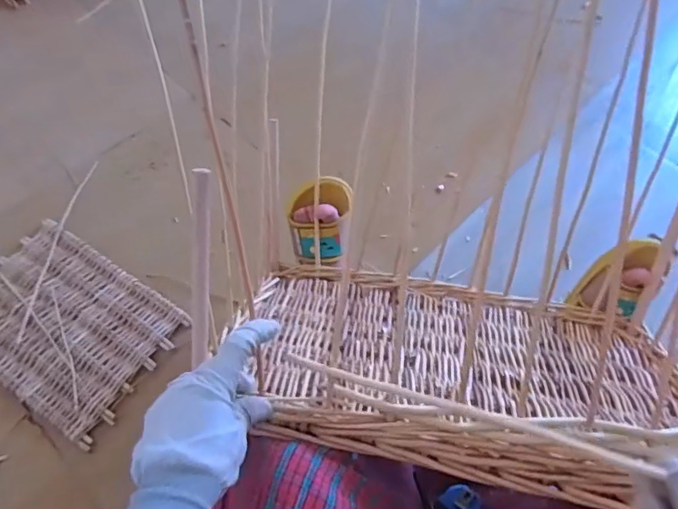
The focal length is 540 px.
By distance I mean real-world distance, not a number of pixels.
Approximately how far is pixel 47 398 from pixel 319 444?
1.692 ft

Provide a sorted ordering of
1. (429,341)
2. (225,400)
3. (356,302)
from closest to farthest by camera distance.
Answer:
(225,400)
(429,341)
(356,302)

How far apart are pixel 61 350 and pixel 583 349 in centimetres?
75.7

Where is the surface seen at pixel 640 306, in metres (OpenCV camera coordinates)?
(0.411, 0.071, 0.767)

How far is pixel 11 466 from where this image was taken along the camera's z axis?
2.483 feet

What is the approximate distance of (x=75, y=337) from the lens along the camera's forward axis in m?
0.840

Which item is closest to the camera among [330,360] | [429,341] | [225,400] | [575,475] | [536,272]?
[225,400]

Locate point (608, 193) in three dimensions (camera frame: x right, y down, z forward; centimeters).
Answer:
(53.9, -12.1, 111.9)

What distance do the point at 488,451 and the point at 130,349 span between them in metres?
0.589

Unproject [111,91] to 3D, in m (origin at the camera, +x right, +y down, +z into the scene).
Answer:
(-0.478, -0.342, 1.118)

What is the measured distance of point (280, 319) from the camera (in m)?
0.692

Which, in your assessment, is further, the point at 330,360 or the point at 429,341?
the point at 429,341

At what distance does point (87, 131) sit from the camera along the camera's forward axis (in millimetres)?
1058

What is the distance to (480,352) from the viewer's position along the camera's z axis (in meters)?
0.684

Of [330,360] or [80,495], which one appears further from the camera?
[80,495]

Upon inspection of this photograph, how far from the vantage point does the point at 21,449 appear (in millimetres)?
767

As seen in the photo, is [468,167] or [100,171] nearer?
[100,171]

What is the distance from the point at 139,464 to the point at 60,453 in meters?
0.471

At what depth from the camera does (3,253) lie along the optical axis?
913 millimetres

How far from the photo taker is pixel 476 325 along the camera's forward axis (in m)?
0.744

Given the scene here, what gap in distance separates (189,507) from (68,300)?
2.016 feet

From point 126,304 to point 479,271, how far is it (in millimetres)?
582

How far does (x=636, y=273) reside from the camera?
753 mm
